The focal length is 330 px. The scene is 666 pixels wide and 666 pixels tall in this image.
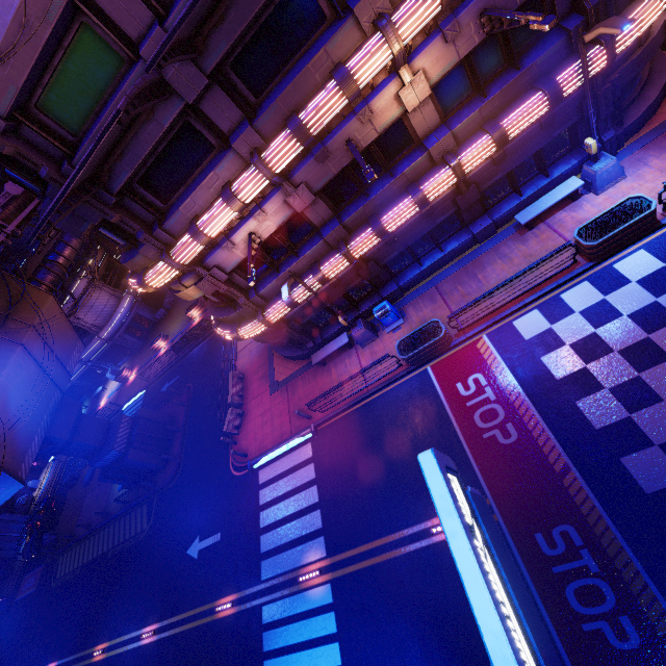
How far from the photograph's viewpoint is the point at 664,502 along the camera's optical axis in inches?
330

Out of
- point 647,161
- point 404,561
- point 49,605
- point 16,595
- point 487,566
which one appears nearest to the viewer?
point 487,566

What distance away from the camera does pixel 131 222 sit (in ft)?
39.2

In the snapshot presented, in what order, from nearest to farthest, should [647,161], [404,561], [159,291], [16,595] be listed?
[404,561] → [647,161] → [16,595] → [159,291]

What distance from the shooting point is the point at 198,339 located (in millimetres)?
30672

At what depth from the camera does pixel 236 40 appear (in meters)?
9.25

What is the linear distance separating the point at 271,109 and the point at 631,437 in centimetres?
1430

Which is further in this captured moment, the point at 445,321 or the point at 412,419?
the point at 445,321

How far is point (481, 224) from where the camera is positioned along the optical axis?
49.0ft

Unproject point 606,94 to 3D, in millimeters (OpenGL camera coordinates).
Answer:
(9491, 8298, -11570)

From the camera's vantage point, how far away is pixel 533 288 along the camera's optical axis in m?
12.9

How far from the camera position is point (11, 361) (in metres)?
17.6

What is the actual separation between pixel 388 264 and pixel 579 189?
8.22m

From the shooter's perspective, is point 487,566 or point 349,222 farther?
point 349,222

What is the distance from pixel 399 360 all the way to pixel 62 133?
14.2 metres

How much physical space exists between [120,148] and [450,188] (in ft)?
38.3

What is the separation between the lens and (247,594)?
14.9 m

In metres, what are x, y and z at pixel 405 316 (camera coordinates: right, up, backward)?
(3.54, 0.79, -16.30)

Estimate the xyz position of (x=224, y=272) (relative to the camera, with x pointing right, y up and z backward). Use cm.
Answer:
(-465, 260, -1424)

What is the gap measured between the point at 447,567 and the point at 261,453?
10.8 m

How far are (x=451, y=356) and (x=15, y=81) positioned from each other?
16331mm

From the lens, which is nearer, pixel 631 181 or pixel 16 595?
pixel 631 181

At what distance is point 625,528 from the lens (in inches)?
338
